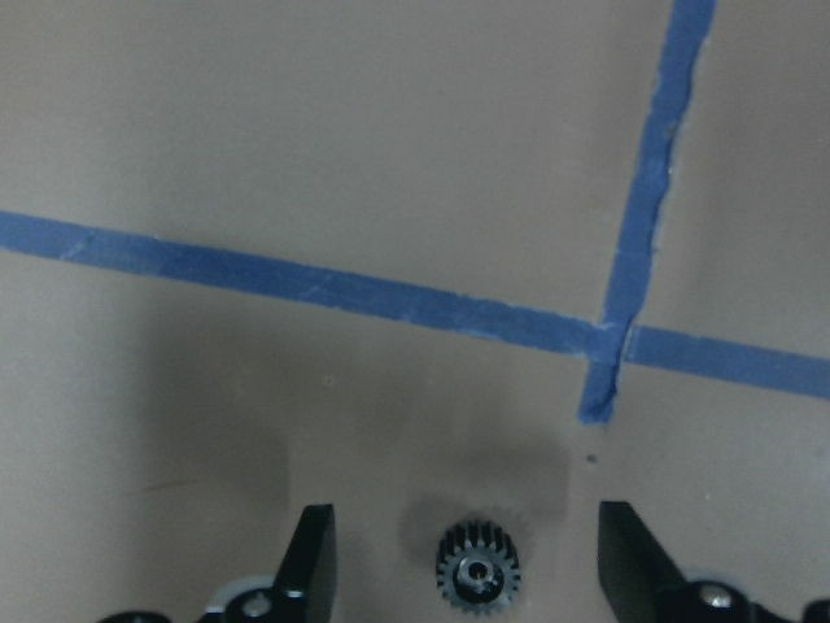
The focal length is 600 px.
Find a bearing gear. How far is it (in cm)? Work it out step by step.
Location: (476, 570)
Edges: (437, 567), (518, 567)
Span in the image = 518 - 437 = 81 px
True span ≈ 2.1 cm
Distance = focal length × true span / span in the image = 600 × 2.1 / 81 = 15.6 cm
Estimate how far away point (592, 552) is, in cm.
16.2
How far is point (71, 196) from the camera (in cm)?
15.3
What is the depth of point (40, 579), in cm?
17.2
